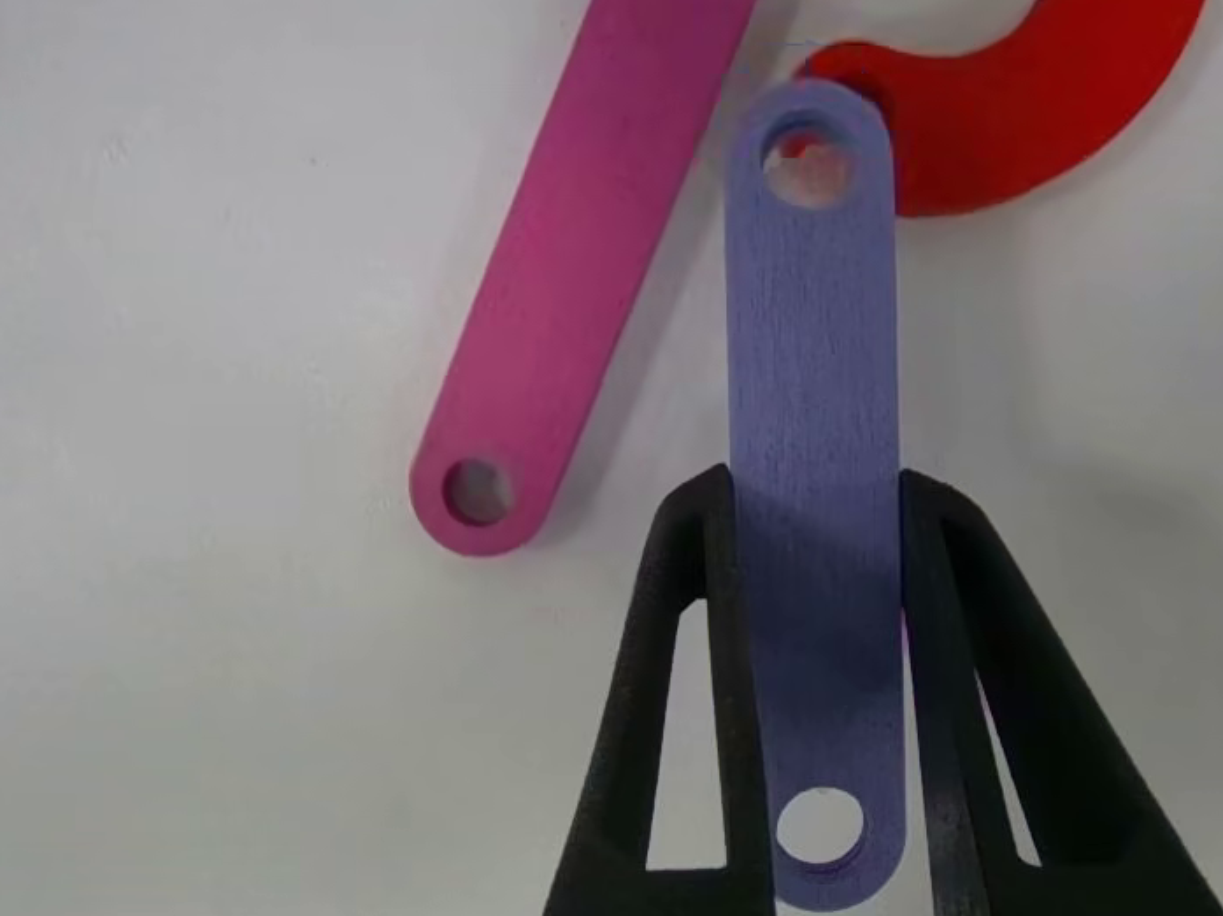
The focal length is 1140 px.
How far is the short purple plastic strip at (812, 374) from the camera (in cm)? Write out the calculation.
Real span ≈ 8.6 cm
Endpoints: (807, 79), (822, 911)
Span in pixels = √((822 - 807)² + (911 - 79)²) = 832 px
Distance from the camera = focal length · real span / span in pixels = 1140 · 8.6 / 832 = 11.8 cm
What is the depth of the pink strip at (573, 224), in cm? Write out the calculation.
Real span ≈ 1.8 cm
Endpoints: (512, 200), (652, 256)
Span in pixels = √((652 - 512)² + (256 - 200)²) = 151 px
Distance from the camera = focal length · real span / span in pixels = 1140 · 1.8 / 151 = 13.6 cm
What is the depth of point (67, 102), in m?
0.14
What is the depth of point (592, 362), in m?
0.14
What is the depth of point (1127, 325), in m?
0.15
